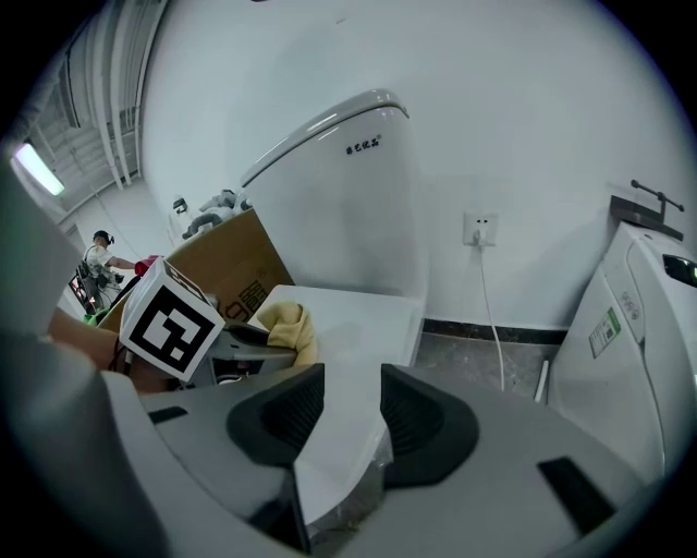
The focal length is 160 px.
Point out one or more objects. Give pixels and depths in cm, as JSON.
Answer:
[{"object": "wall socket", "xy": [474, 227], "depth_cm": 34.7}, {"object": "toilet lid", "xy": [361, 317], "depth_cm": 26.2}]

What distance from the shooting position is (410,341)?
0.778 ft

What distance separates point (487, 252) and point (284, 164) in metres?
0.516

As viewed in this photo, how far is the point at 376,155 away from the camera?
0.180 metres

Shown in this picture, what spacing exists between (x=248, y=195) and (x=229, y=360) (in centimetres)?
36.3

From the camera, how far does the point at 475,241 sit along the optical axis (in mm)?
364

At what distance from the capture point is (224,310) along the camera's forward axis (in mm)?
401

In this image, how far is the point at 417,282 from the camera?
0.284 meters

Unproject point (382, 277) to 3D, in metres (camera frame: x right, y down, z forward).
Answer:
(0.060, -0.007, 0.303)

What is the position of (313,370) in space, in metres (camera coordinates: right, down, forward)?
(-0.025, 0.058, 0.098)

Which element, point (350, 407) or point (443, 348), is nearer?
point (350, 407)

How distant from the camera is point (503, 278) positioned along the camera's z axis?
0.378 m

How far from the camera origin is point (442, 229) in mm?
395

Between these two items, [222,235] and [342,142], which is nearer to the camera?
[342,142]

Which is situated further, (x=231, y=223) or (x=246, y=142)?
(x=246, y=142)

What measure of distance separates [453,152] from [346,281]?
38.4 centimetres

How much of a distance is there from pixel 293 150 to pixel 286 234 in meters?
0.181

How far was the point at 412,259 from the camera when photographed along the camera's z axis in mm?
258
